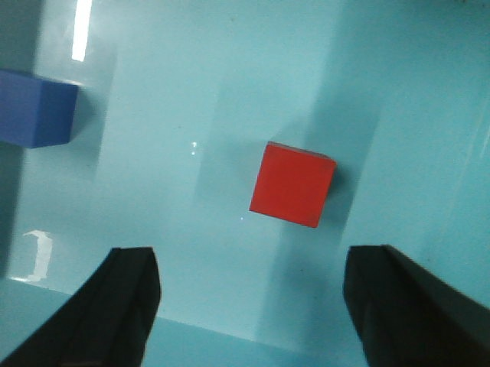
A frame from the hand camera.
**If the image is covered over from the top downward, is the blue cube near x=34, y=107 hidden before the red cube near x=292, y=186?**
Yes

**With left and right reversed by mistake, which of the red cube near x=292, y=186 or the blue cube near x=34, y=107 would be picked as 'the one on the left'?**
The red cube

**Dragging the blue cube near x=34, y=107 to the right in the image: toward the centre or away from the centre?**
Toward the centre

